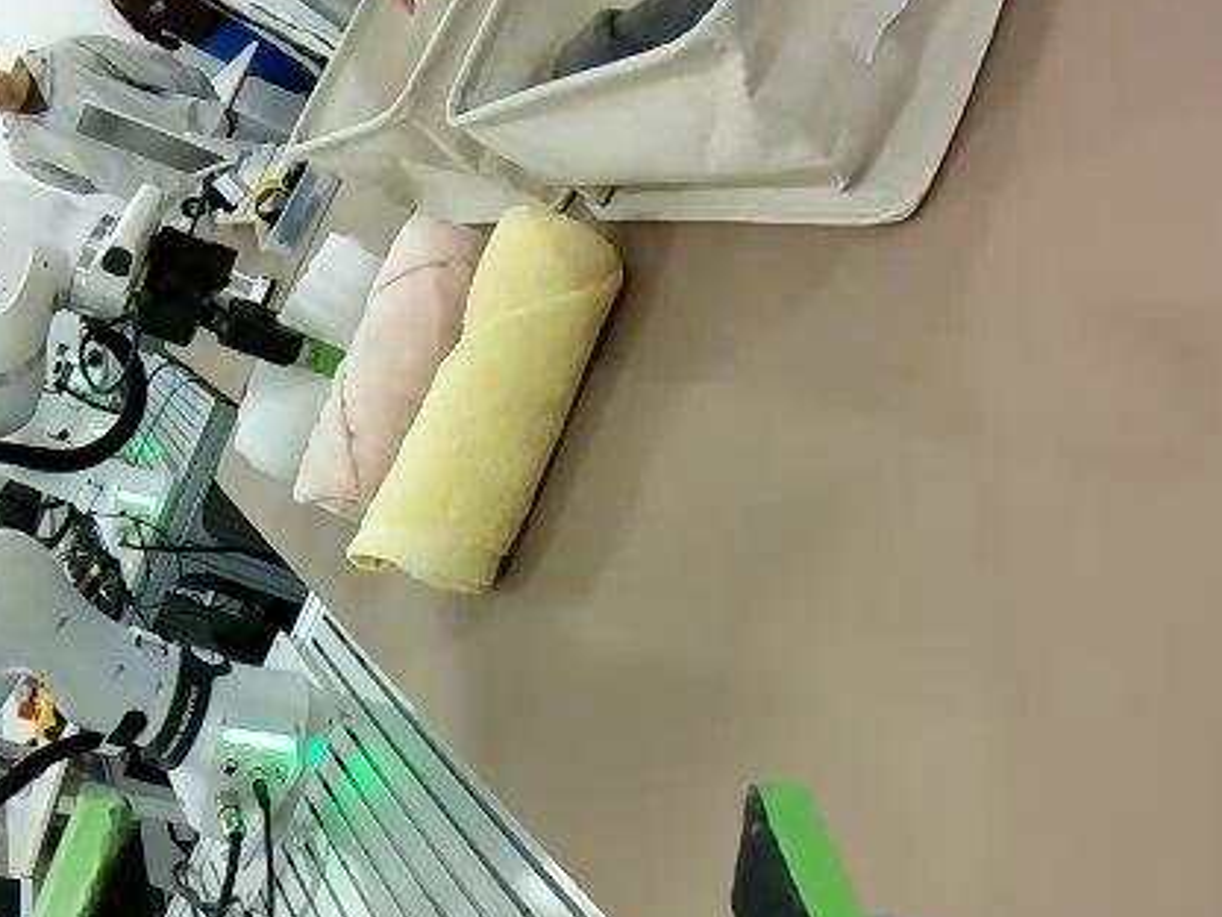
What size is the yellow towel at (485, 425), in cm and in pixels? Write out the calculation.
True size ≈ 20.8 cm
Endpoints: (416, 578), (577, 225)
Size in the image = √((577 - 416)² + (578 - 225)²) = 388 px
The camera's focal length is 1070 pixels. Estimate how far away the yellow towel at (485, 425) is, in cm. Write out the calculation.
Depth = focal length × true size / size in the image = 1070 × 20.8 / 388 = 57.4 cm
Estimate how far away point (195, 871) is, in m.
1.158
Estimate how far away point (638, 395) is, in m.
0.545
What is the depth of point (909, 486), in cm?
37.4
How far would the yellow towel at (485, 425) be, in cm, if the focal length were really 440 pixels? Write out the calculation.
Depth = focal length × true size / size in the image = 440 × 20.8 / 388 = 23.6 cm
